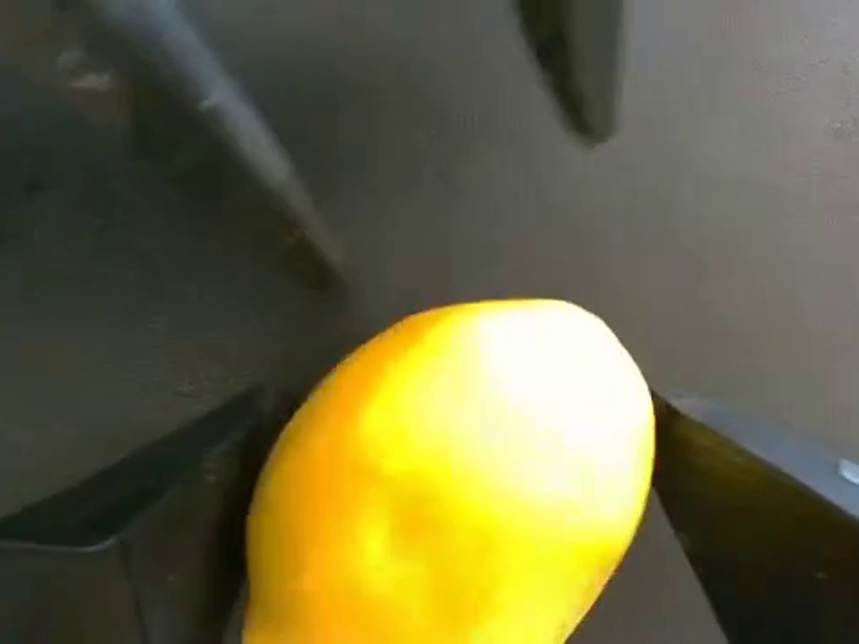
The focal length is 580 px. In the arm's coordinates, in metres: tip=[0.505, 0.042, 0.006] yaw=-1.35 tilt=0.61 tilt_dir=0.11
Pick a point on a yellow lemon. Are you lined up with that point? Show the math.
Yellow lemon: at (450, 474)
Going straight down, the gripper lands at: (475, 422)
Error right in the image ≈ -0.010 m
Error up in the image ≈ -0.009 m
Image right, in the arm's axes = (cos(yaw), sin(yaw)) = (cos(-1.35), sin(-1.35)) = (0.219, -0.976)
Image up, in the arm's axes = (-sin(yaw), cos(yaw)) = (0.976, 0.219)
Move = error right × image right + error up × image up = -0.010 × (0.219, -0.976) + (-0.009) × (0.976, 0.219) = (-0.011, 0.008) m
New position = tip + move = (0.505, 0.042) + (-0.011, 0.008) = (0.494, 0.050) m
Distance to move = √((-0.011)² + 0.008²) = 0.014 m
Lined up (within 0.02 m)? 0.014 < 0.02, so yes
